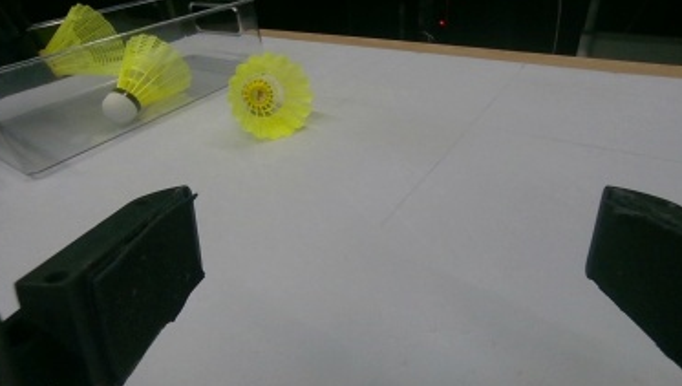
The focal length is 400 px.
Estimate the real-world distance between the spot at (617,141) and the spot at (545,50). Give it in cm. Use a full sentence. The direct distance between the spot at (617,141) and the spot at (545,50) works out to 146 centimeters.
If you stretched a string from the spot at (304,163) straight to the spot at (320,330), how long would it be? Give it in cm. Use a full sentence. A string stretched from the spot at (304,163) to the spot at (320,330) would measure 14 centimeters.
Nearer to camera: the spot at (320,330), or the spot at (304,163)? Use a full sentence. Comparing the spot at (320,330) and the spot at (304,163), the smaller distance from the camera belongs to the spot at (320,330).
